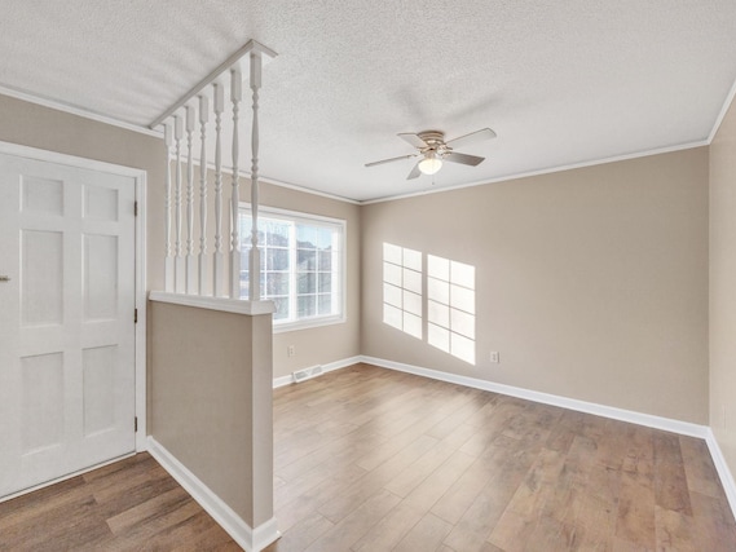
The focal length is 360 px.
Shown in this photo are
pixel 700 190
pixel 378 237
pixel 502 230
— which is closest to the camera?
pixel 700 190

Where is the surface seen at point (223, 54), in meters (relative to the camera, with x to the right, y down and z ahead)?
(-0.76, -1.15, 1.82)

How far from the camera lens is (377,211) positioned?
522 centimetres

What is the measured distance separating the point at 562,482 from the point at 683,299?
1995mm

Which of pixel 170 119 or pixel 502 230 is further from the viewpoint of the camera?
pixel 502 230

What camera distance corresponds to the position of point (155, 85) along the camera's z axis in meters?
2.11

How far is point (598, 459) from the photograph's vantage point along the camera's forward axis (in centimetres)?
271

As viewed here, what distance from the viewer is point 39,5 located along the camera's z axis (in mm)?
1450

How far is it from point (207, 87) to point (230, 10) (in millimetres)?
667

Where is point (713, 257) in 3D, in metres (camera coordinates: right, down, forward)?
(2.66, -0.14, 2.92)

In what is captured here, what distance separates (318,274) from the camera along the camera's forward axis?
4.86 metres

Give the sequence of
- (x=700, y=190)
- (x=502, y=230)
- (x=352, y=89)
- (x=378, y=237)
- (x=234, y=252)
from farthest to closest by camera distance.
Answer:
(x=378, y=237) > (x=502, y=230) > (x=700, y=190) > (x=352, y=89) > (x=234, y=252)

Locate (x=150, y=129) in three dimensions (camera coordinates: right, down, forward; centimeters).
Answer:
(-169, -113, 268)

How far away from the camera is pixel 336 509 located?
6.69 ft

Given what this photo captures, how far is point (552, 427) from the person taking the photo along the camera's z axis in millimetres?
3238

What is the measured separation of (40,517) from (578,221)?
4.67 meters

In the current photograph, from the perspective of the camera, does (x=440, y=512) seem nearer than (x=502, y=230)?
Yes

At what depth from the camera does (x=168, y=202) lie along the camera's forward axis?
106 inches

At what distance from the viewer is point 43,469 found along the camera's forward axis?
2170 millimetres

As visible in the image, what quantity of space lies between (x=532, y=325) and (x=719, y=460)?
167 centimetres

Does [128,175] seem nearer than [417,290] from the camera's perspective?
Yes

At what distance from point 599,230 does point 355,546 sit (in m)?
3.39

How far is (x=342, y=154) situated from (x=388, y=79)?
1283 mm
